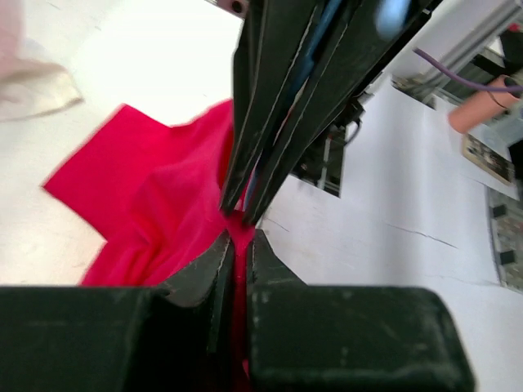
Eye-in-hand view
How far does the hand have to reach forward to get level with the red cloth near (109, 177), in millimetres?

198

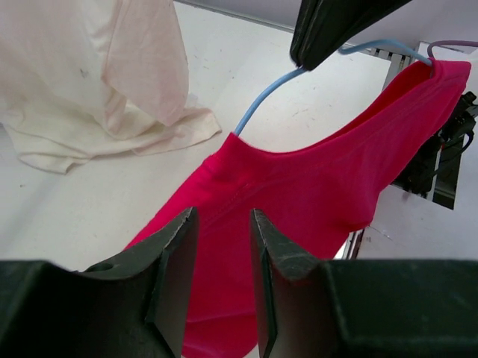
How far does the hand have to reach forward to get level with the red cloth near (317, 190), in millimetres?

76

